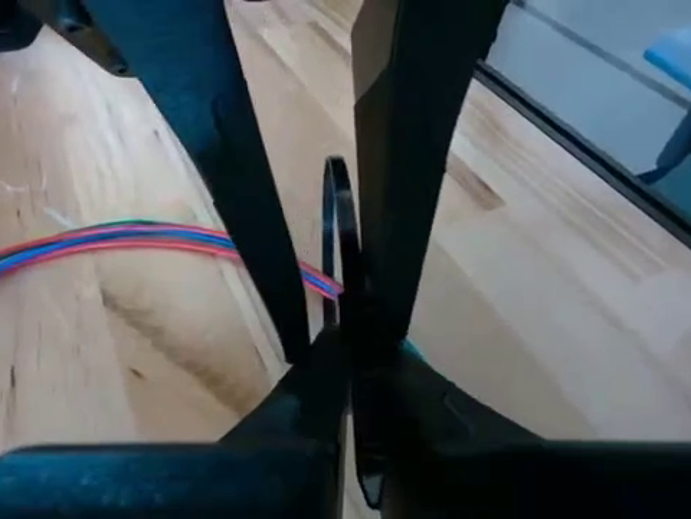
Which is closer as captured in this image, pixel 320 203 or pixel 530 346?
pixel 530 346

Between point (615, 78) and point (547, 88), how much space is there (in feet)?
0.822

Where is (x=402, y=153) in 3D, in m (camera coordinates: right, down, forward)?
(0.009, -0.018, 0.080)

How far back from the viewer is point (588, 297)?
20.5 centimetres

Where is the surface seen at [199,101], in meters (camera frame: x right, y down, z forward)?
(-0.023, -0.025, 0.073)

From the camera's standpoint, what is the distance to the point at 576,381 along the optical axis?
0.179 m

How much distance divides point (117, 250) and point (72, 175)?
5.7 cm

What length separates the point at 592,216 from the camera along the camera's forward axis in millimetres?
238

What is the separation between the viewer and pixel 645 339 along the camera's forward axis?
0.195 meters

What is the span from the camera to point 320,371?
80mm

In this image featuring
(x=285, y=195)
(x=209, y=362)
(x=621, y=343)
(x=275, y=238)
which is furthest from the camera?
(x=285, y=195)

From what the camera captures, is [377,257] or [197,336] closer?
[377,257]

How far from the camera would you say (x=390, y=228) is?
0.087 metres

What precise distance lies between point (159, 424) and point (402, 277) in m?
0.104

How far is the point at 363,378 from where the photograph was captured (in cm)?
8.9

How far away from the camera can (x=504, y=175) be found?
252mm

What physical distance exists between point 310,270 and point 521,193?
12.1 cm

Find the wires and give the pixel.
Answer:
[61,248]
